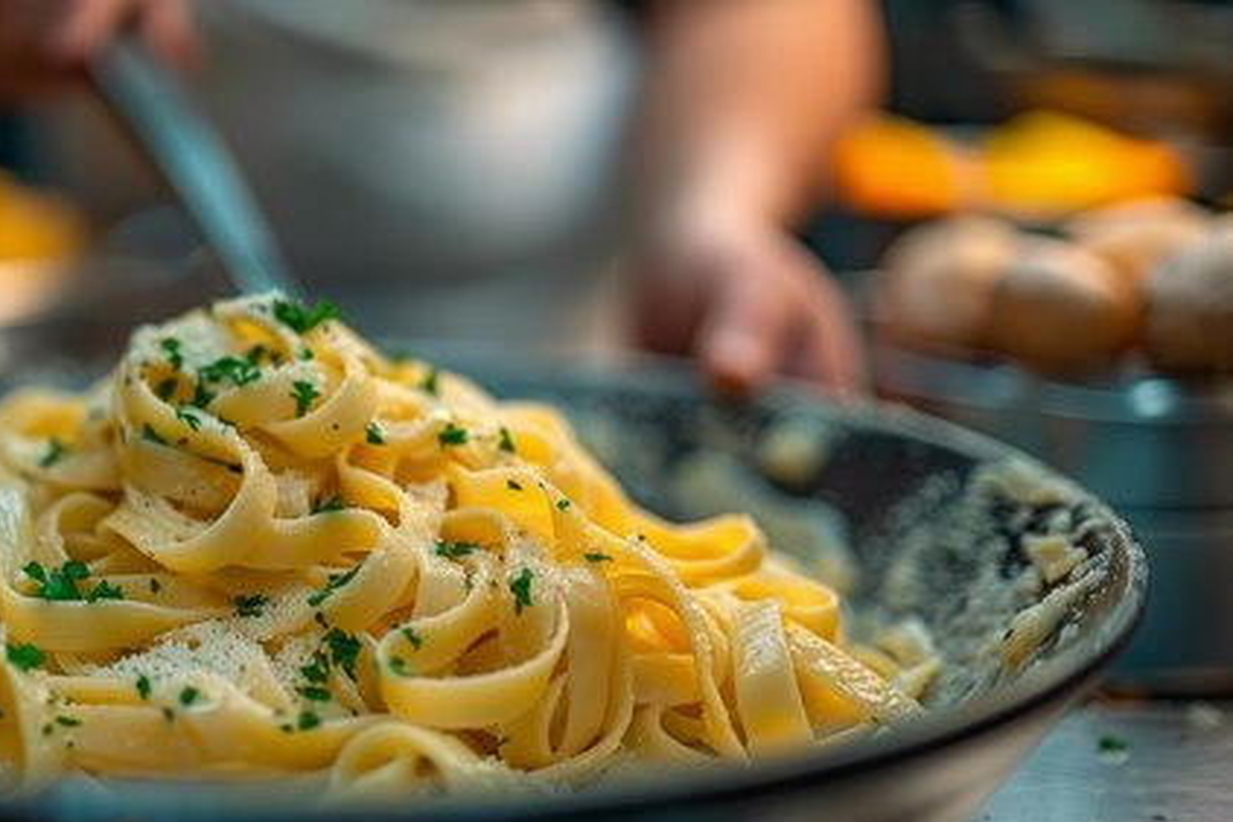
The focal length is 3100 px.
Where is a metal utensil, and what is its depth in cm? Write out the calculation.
Pixel: (193, 164)
Opposite edges: (112, 42), (284, 292)
Size in pixels = √((284 - 112)² + (292 - 42)²) = 303 px
True size ≈ 8.0 cm
Distance from the camera = focal length · true size / size in pixels = 3100 · 8.0 / 303 = 81.8 cm
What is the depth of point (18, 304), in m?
0.888
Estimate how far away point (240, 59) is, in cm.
100.8
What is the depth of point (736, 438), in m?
0.722
